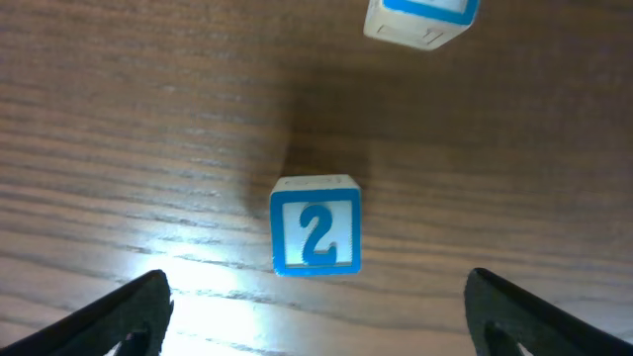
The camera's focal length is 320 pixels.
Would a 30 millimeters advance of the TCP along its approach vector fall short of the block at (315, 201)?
No.
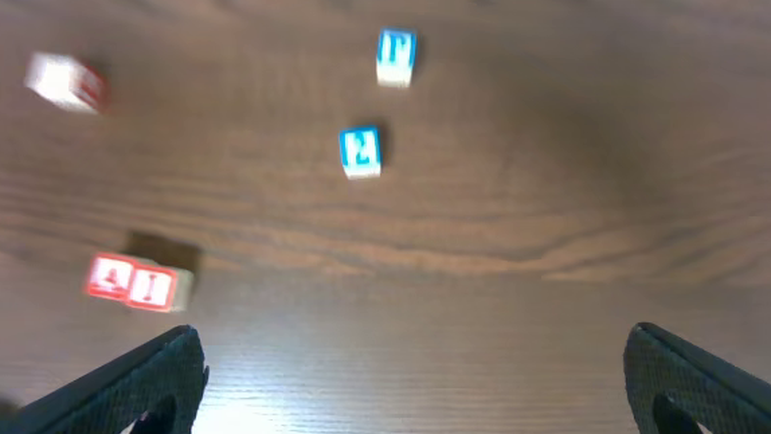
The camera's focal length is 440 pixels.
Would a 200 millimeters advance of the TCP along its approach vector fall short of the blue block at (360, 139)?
Yes.
